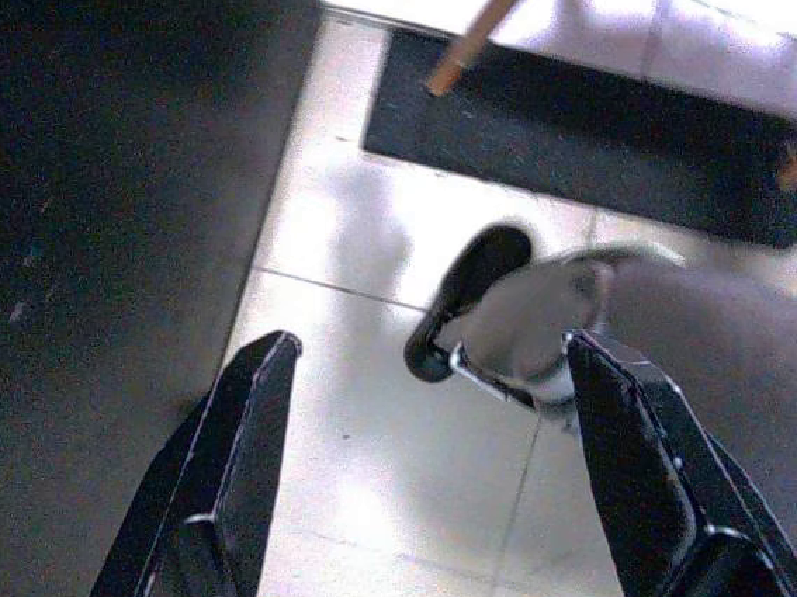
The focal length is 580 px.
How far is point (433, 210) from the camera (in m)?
0.621
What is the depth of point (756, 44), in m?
0.605
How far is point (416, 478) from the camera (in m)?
0.656
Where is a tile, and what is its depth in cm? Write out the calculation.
Pixel: (402, 467)
Edges: (342, 542), (402, 308)
Apparent span = √((402 − 342)² + (542 − 308)²) = 242 px
Actual span ≈ 28.5 cm
Distance = focal length × actual span / apparent span = 580 × 28.5 / 242 = 68.3 cm
